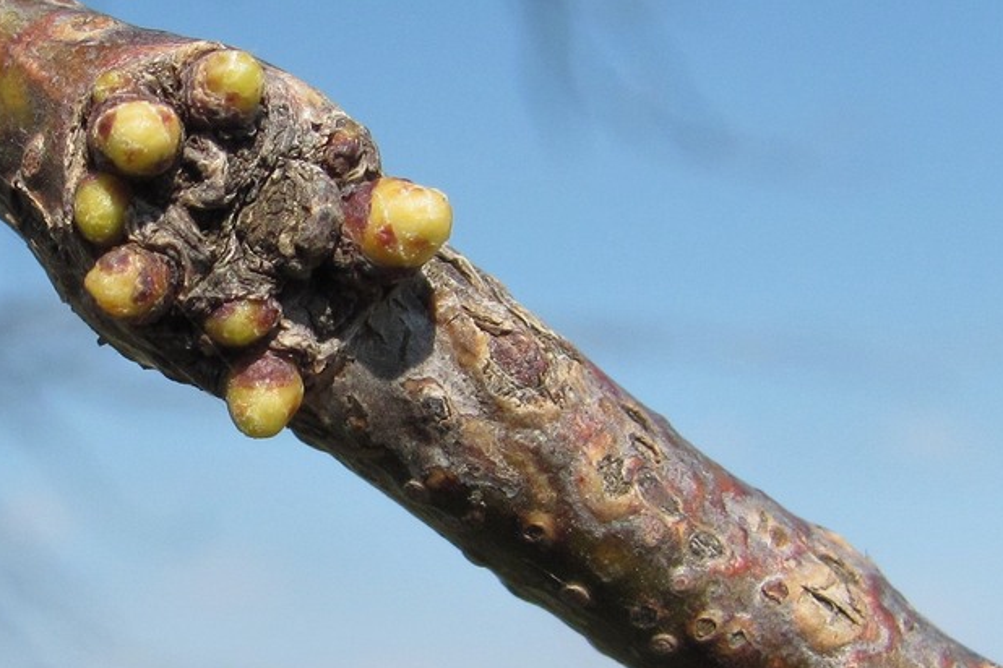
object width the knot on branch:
13 millimetres
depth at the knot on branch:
95 millimetres
